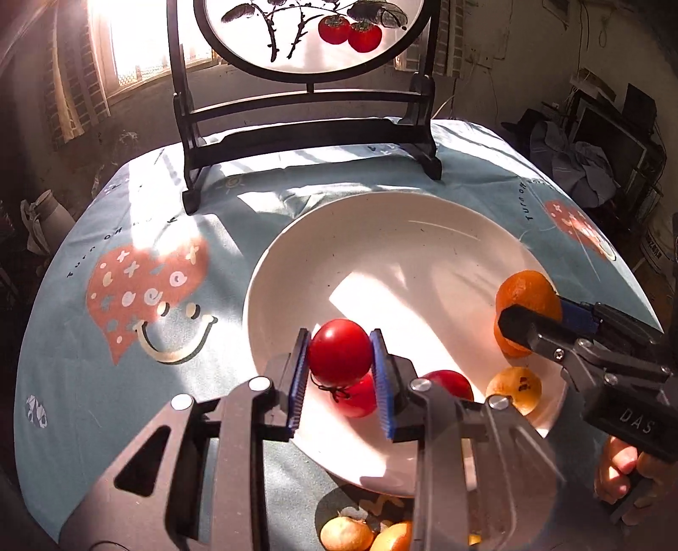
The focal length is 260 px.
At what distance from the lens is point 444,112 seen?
86.2 centimetres

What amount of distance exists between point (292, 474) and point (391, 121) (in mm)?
429

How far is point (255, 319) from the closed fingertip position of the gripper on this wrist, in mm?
60

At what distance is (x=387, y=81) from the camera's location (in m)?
0.78

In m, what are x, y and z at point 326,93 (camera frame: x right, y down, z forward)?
(-0.017, -0.233, 0.289)

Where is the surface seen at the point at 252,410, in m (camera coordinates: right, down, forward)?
(-0.025, 0.041, 0.065)

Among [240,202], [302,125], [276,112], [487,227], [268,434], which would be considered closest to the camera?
[268,434]

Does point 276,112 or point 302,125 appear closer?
point 302,125

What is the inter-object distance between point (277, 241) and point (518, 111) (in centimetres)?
141.1

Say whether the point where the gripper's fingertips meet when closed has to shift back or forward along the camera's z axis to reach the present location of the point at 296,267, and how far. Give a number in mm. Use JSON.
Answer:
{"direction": "forward", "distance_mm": 75}

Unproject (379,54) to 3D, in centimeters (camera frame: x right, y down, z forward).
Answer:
(5.2, -27.4, 24.5)

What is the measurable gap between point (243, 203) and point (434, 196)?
0.21 meters

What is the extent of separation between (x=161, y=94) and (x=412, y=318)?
1.03 metres

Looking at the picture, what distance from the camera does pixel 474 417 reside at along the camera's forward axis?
0.06 m

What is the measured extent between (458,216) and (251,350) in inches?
8.91

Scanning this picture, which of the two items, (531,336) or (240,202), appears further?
(240,202)

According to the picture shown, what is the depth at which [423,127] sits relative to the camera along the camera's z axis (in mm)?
337

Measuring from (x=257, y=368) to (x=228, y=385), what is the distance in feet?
0.15

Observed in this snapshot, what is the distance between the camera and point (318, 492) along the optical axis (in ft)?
0.37

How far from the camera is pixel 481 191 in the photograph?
321 millimetres

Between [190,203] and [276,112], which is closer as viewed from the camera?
[190,203]

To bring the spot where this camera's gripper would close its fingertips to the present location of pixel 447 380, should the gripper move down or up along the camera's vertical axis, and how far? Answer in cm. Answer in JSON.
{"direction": "down", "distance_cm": 2.6}

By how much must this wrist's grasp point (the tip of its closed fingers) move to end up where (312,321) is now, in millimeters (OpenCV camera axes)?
(-19, 4, 56)

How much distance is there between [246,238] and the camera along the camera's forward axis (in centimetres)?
24.4

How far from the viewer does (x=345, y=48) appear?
241 millimetres

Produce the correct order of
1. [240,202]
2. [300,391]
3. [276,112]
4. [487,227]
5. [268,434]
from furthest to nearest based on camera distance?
[276,112], [240,202], [487,227], [300,391], [268,434]

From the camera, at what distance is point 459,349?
0.568 feet
